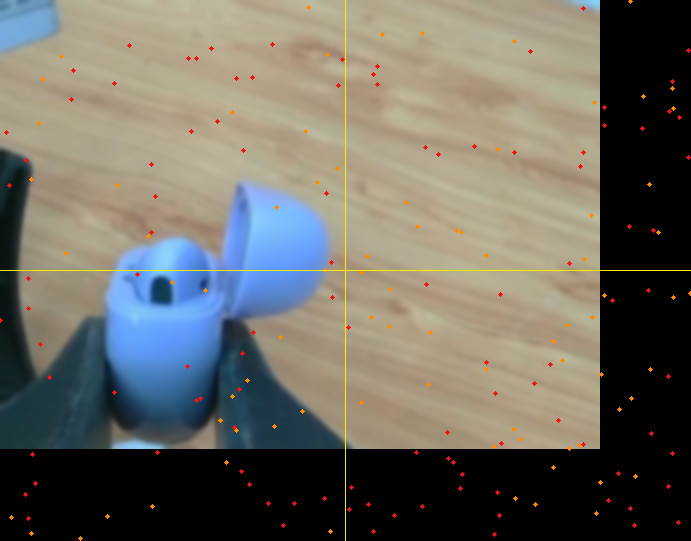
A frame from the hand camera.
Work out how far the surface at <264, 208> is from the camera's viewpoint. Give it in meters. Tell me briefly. Roughly 0.121 m from the viewpoint.
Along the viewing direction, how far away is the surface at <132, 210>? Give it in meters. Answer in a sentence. The camera is 0.401 m from the surface at <132, 210>.
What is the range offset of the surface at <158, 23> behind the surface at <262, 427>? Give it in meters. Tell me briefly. Looks like 0.419 m.
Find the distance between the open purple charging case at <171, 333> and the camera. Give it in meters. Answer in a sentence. Its depth is about 0.114 m.
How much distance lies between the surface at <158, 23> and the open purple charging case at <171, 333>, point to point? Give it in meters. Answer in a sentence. I get 0.435 m.
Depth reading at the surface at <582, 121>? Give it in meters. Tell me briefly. About 0.509 m from the camera.
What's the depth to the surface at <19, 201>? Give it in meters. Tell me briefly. Approximately 0.210 m.
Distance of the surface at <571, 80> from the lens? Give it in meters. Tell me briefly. Close to 0.537 m.
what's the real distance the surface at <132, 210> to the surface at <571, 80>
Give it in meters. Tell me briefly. About 0.327 m.
